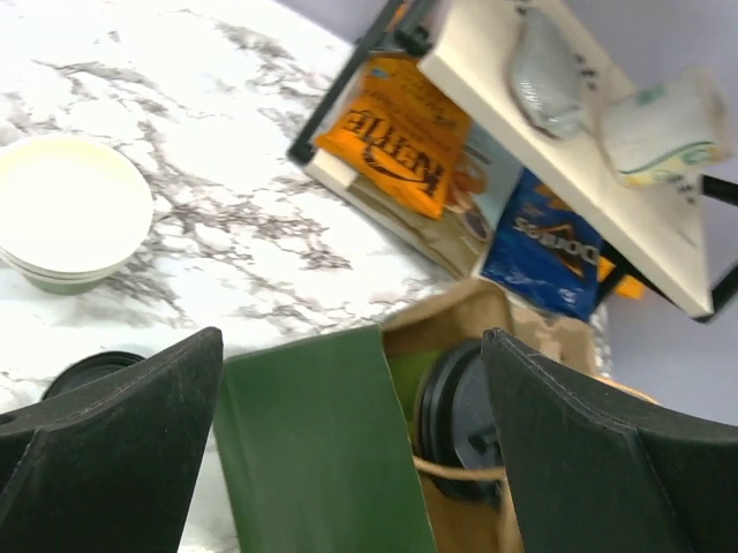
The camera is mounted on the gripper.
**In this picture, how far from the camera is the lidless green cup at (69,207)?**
26.8 centimetres

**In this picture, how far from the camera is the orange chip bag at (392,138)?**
53.1 centimetres

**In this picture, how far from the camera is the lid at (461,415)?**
22.8 centimetres

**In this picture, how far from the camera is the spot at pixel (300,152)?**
52.1 centimetres

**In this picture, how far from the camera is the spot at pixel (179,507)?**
11.4 centimetres

